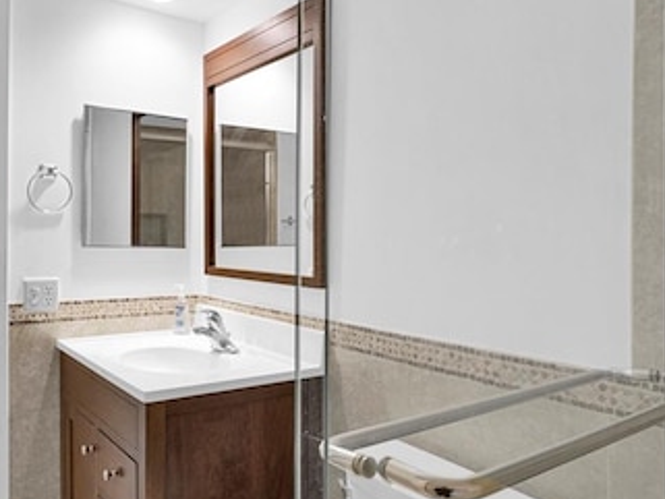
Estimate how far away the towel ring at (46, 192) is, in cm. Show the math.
Endpoints: (49, 163), (49, 215)
Physical size: about 18.2 cm
Size in pixels = 215 - 163 = 52 px
Focal length: about 630 px
Depth = focal length * physical size / size in pixels = 630 * 18.2 / 52 = 220.5 cm
